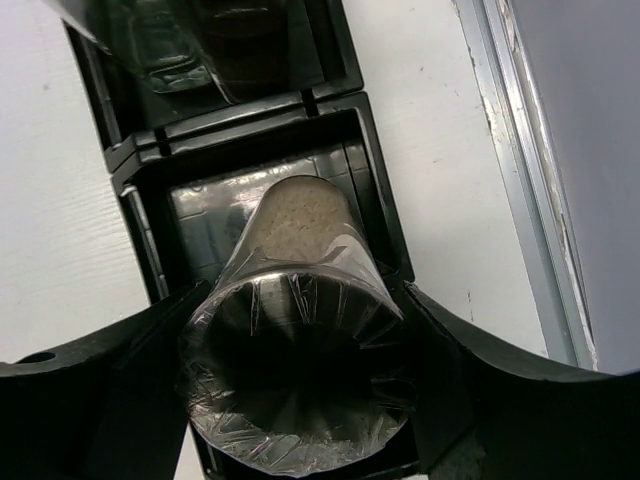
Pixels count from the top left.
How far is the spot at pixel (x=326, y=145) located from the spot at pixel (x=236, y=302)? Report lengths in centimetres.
21.4 cm

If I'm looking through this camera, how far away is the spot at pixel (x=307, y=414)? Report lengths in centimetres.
11.4 cm

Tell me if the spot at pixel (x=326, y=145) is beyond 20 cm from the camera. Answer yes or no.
yes

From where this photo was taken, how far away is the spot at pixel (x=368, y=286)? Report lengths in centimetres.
10.5 cm

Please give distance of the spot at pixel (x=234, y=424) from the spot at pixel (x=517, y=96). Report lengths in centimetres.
34.6 cm

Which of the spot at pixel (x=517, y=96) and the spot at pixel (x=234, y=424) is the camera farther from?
the spot at pixel (x=517, y=96)

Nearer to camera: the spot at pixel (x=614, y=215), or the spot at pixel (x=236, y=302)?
the spot at pixel (x=236, y=302)

